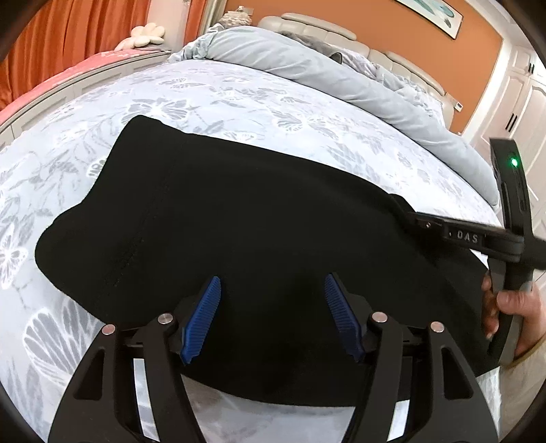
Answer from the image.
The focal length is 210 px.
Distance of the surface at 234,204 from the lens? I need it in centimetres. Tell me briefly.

Somewhere near 15.8 cm.

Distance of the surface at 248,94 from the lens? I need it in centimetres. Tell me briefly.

Somewhere near 42.2 cm.

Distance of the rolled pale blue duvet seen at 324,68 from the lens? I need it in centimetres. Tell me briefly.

Somewhere near 67.1 cm.

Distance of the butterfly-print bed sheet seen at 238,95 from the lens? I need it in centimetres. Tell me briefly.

Somewhere near 39.7 cm.

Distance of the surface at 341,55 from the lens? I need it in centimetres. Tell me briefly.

Somewhere near 89.0 cm.

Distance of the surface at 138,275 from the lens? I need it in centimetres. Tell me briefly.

Somewhere near 11.1 cm.

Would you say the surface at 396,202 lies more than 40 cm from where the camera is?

No.

